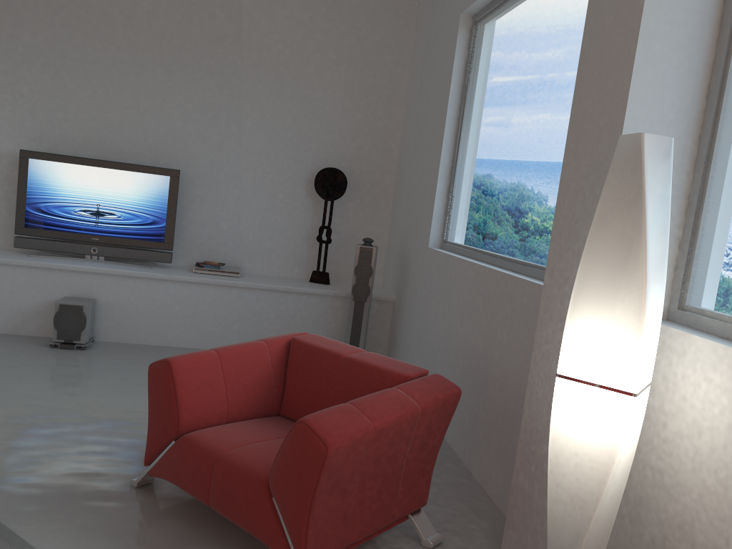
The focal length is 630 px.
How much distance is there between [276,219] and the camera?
6.28m

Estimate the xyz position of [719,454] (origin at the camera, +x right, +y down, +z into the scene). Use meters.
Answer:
(1.05, 0.54, 1.89)

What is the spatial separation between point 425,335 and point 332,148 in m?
2.36

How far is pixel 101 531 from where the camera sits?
264cm

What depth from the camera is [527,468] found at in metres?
2.63

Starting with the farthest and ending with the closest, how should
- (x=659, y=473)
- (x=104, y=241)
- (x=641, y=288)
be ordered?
(x=104, y=241) → (x=659, y=473) → (x=641, y=288)

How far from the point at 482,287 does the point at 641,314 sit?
209cm

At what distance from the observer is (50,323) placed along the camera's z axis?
17.9ft

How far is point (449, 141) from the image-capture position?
496 cm

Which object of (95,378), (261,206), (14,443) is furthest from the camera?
(261,206)

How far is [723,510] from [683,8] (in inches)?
64.6

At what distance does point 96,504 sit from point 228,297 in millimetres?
2970

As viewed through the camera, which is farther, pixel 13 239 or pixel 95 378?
pixel 13 239

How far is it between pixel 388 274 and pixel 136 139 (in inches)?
107

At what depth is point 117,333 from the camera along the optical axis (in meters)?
5.57

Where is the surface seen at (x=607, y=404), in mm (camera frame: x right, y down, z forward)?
(690, 372, 1807)

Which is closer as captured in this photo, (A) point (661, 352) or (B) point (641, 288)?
(B) point (641, 288)

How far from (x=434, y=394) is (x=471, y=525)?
78 cm

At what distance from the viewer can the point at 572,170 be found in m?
2.52

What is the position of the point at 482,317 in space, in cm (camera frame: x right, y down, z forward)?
(70, 25, 379)

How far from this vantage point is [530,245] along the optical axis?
355cm

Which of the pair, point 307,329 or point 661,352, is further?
point 307,329

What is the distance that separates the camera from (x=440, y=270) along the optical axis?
4679 mm
